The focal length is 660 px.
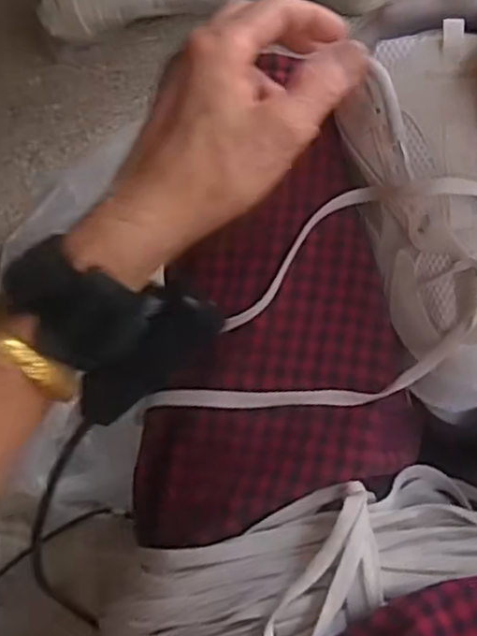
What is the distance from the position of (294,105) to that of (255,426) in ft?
0.579

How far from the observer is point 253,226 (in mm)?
373

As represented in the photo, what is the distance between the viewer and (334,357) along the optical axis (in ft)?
1.225

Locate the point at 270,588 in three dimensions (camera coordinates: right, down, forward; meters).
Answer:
(0.018, 0.122, 0.344)

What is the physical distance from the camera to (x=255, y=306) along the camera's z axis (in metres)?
0.370

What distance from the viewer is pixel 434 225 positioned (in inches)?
13.28

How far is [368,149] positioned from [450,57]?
0.065 m

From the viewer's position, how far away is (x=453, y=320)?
0.344 metres

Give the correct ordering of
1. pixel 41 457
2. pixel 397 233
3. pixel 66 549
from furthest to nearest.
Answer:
pixel 41 457 → pixel 66 549 → pixel 397 233

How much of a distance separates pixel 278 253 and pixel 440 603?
7.13 inches

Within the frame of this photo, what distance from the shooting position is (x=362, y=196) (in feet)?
1.201

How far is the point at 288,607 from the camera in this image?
328 mm

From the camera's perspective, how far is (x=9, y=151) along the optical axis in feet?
3.639

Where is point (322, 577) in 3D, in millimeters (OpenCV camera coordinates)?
(41, 114, 330)

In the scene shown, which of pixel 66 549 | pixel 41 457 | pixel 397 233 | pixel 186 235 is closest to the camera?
pixel 186 235

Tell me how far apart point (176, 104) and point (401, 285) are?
0.546 ft

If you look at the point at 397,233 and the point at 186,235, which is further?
the point at 397,233

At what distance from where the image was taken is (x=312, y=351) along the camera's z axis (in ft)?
1.224

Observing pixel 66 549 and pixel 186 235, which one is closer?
pixel 186 235

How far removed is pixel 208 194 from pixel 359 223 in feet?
0.441

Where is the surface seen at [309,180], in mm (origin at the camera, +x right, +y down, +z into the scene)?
(40, -80, 368)

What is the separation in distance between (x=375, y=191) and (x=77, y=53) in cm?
100.1
